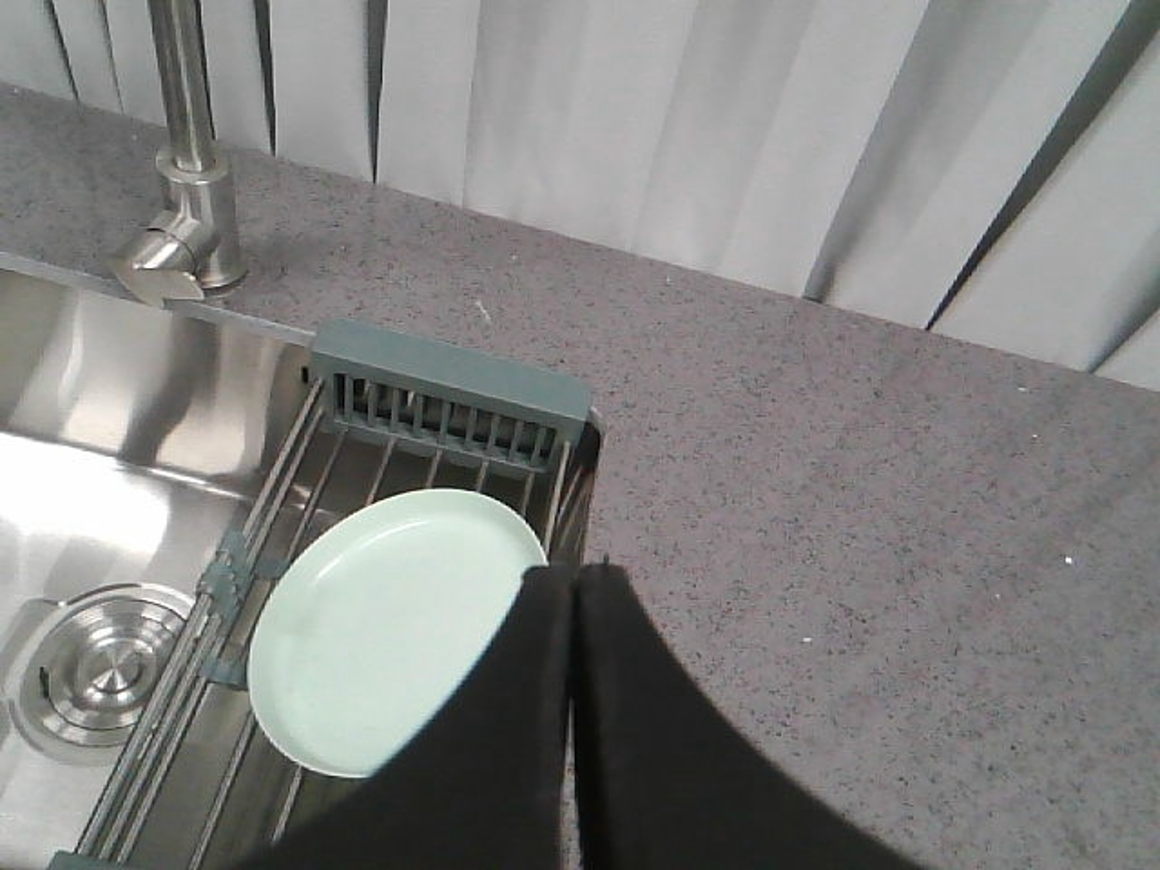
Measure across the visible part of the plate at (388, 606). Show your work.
Actual size ~ 17.6 cm
Edges: (281, 749), (473, 494)
Size in pixels = sqrt((473 - 281)**2 + (749 - 494)**2) = 319 px
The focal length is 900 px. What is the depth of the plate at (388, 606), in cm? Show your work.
Distance = focal length * actual size / size in pixels = 900 * 17.6 / 319 = 49.7 cm
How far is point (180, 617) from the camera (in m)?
0.666
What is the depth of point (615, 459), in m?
0.589
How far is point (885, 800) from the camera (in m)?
0.476
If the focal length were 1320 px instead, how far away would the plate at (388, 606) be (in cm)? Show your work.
Distance = focal length * actual size / size in pixels = 1320 * 17.6 / 319 = 72.8 cm
